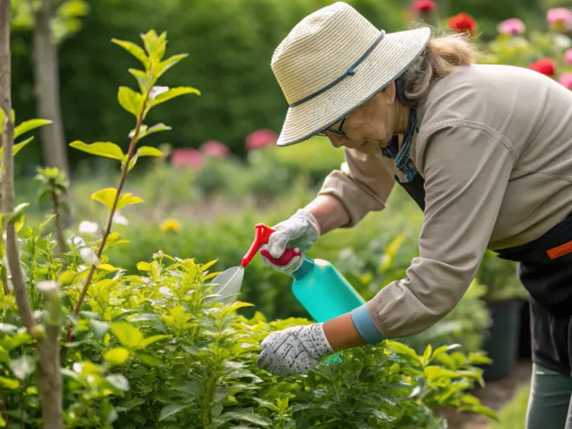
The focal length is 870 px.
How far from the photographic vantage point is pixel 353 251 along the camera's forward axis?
421cm

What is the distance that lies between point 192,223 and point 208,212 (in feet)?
6.96

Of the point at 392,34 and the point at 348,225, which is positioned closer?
the point at 392,34

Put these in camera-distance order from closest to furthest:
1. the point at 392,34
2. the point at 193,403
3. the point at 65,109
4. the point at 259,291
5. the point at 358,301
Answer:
the point at 193,403 < the point at 392,34 < the point at 358,301 < the point at 259,291 < the point at 65,109

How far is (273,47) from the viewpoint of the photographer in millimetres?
11550

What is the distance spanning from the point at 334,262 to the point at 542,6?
22.4m

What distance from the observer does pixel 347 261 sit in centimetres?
393

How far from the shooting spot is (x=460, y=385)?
243cm

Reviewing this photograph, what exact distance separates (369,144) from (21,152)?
731 cm

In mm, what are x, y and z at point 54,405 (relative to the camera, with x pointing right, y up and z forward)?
(-385, -317, 1463)

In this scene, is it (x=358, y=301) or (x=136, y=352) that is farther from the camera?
(x=358, y=301)

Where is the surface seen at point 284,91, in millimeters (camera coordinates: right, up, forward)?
(-4, 300, 2110)

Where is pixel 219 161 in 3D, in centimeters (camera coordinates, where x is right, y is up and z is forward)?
(-65, 52, 856)

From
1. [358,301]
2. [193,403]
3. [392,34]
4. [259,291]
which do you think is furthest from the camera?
[259,291]

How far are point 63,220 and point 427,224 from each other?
3402 millimetres

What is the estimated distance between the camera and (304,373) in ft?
6.31

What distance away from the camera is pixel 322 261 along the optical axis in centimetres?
242

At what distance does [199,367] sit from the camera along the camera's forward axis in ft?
5.80

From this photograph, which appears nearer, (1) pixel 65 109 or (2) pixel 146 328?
(2) pixel 146 328

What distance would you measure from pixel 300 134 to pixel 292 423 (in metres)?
0.63

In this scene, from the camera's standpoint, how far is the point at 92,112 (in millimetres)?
9705

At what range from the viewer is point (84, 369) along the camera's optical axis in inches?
57.7

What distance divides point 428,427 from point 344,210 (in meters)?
0.65
